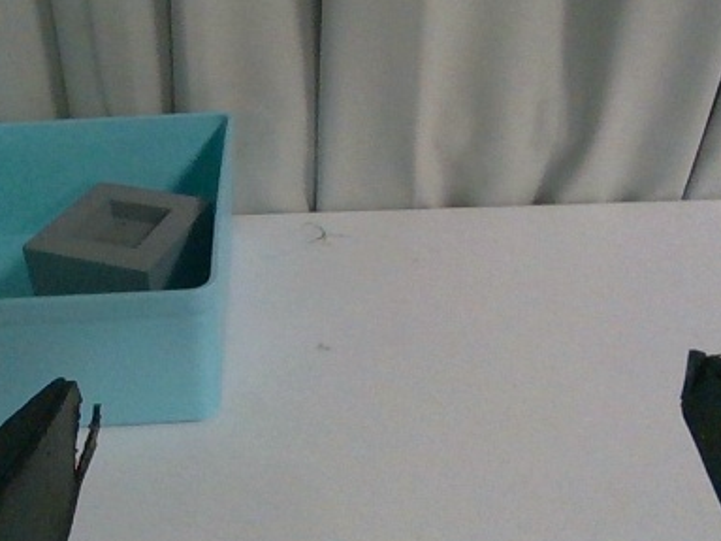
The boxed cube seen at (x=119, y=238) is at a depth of forty-seven centimetres.
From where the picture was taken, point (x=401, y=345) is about fifty-one centimetres away.
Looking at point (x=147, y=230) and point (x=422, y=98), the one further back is point (x=422, y=98).
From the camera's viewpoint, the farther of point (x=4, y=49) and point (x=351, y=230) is point (x=351, y=230).
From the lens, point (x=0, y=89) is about fifty-four centimetres away.
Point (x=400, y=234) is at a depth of sixty-one centimetres.
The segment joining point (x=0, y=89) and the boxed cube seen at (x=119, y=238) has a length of eighteen centimetres.
